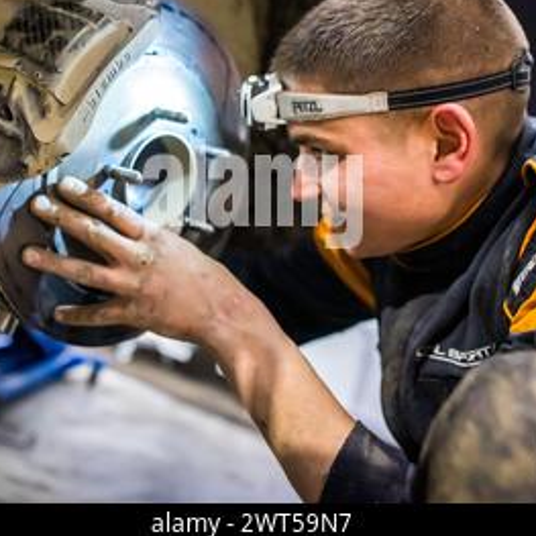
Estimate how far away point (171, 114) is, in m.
0.813
